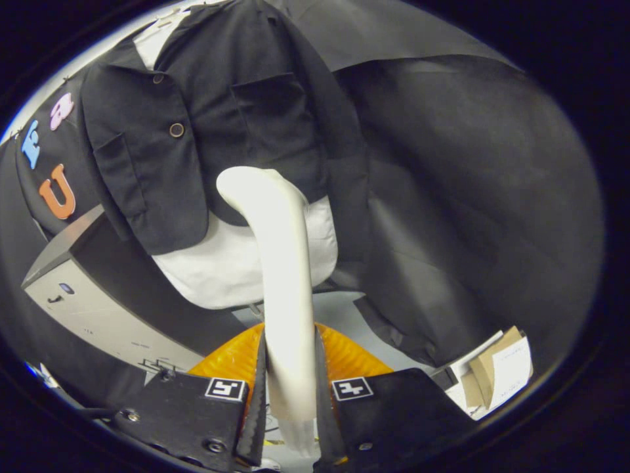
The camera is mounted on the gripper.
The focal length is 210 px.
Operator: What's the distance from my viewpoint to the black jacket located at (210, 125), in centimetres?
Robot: 20.7 cm
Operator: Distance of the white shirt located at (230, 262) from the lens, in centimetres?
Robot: 30.9 cm
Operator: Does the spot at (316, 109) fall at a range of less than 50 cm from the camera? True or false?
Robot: True
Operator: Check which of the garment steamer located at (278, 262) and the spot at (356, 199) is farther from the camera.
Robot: The spot at (356, 199)
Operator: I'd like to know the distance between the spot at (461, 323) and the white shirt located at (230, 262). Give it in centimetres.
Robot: 75.7 cm
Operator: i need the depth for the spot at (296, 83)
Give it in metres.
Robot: 0.218 m
